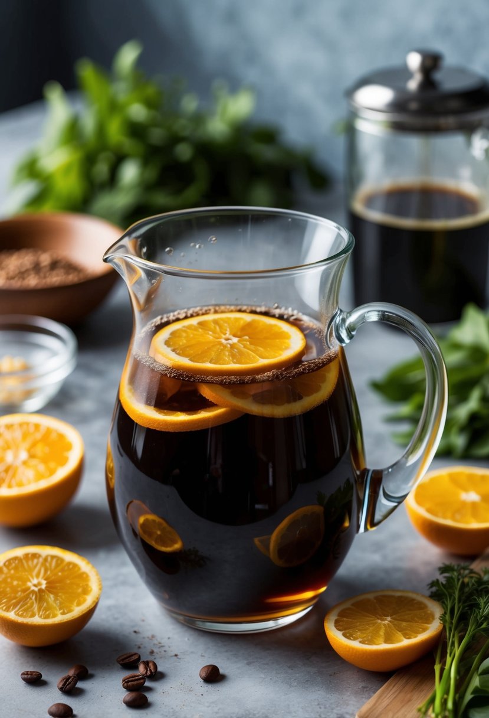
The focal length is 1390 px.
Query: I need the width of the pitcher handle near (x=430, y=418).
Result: Approx. 6.2 cm.
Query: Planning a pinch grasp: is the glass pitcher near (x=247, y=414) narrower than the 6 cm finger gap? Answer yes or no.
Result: No.
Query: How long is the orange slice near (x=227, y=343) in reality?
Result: Approx. 7.1 cm.
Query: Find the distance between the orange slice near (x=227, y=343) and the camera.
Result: Approx. 63.9 cm.
